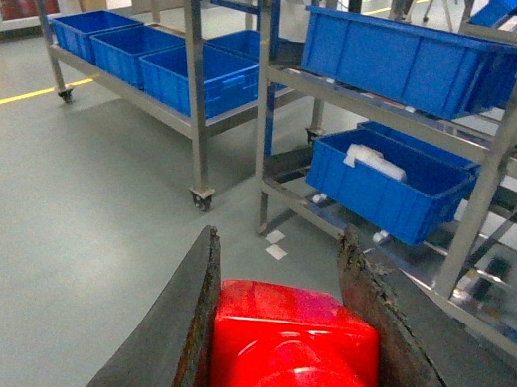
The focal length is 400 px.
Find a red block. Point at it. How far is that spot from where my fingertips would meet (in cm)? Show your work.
Where the fingertips would meet: pixel (277, 248), depth ≈ 10.1 cm
Red block: pixel (294, 332), depth ≈ 7.6 cm
Forward = object depth - fingertip depth = 7.6 - 10.1 = -2.5 cm
Right of the fingertips ≈ 0.1 cm
Down from the fingertips ≈ 1.0 cm
Straight-line distance = √(forward² + right² + down²) = √((-2.5)² + 0.1² + 1.0²) = 2.7 cm
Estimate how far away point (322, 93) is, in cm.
105.1
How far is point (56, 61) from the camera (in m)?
2.452
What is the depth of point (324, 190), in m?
1.328
